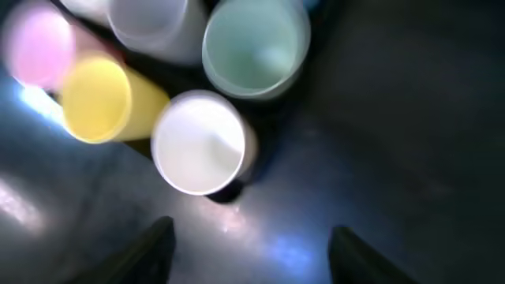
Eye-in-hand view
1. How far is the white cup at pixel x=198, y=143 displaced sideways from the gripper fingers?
4.9 centimeters left
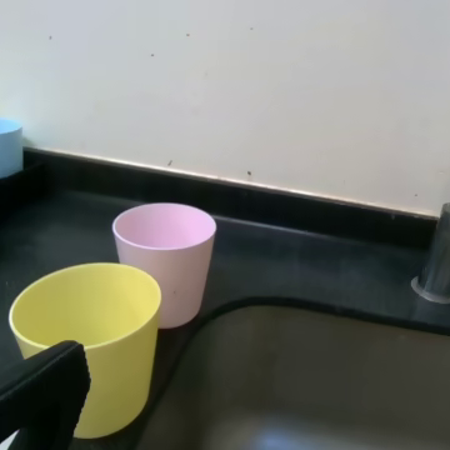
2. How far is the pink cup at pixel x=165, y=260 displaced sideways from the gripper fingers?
8.8 centimeters left
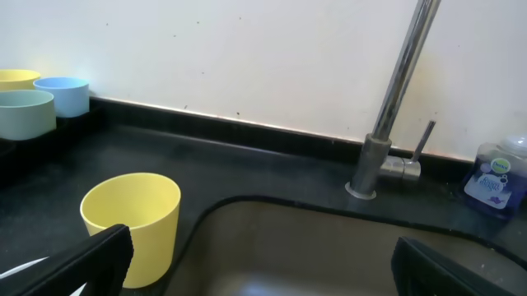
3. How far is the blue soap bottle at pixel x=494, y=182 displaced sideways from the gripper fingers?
33.0 centimeters right
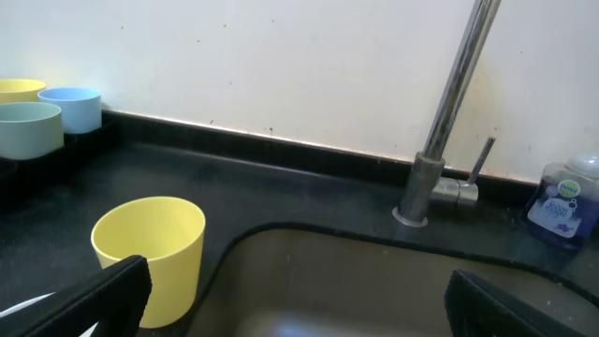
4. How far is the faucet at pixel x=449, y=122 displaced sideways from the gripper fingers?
16.8 centimeters right
